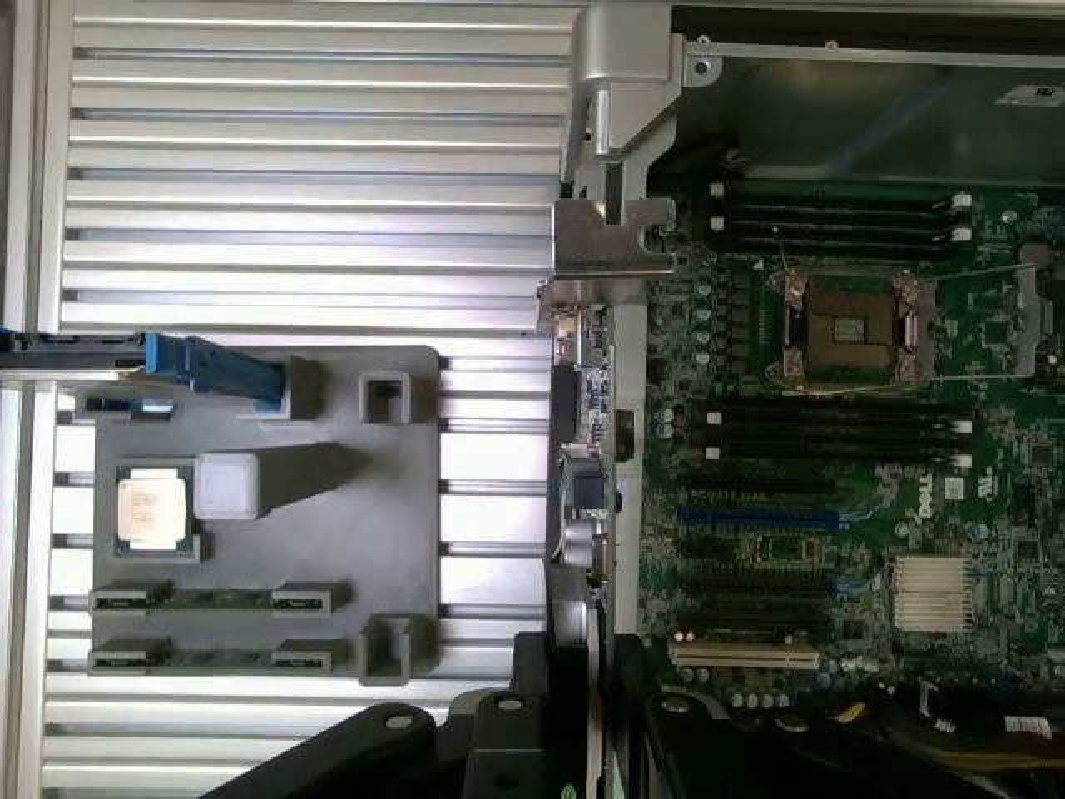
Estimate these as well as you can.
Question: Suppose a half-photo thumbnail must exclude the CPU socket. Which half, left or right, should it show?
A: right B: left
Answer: B

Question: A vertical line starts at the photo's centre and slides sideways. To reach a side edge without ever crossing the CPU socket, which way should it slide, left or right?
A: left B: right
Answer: A

